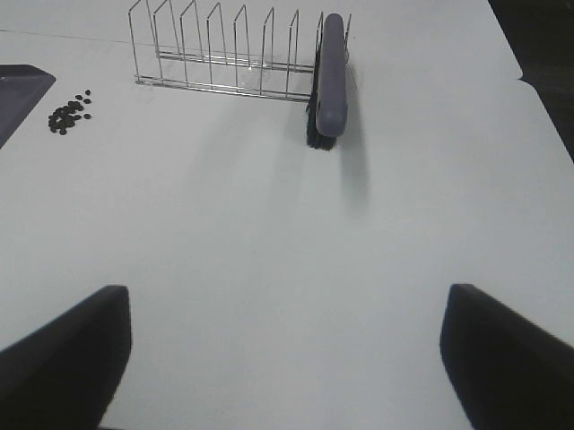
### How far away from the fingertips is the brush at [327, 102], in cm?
30.7cm

